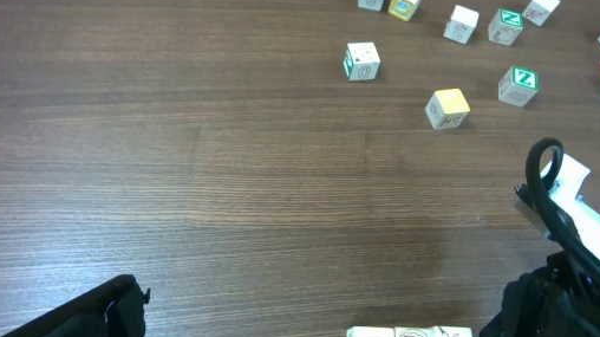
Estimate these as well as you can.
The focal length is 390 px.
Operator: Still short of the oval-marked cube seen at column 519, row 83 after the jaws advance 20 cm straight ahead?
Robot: Yes.
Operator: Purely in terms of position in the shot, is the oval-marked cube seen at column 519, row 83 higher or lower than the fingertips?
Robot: Higher.
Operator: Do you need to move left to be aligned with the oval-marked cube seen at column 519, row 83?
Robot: No.
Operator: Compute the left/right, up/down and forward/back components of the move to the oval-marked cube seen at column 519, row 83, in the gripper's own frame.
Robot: 21.0 cm right, then 3.8 cm down, then 34.8 cm forward.
